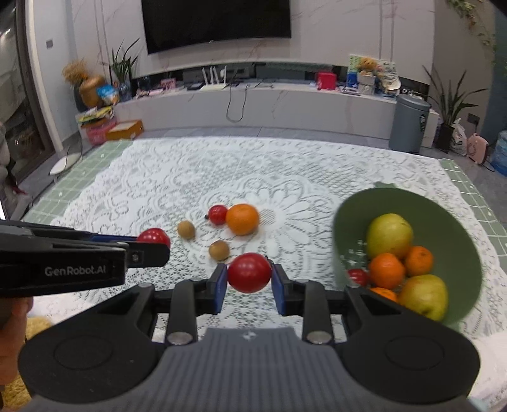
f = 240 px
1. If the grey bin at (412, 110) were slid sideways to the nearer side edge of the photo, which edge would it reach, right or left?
right
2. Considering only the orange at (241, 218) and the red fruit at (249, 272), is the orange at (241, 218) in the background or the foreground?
the background
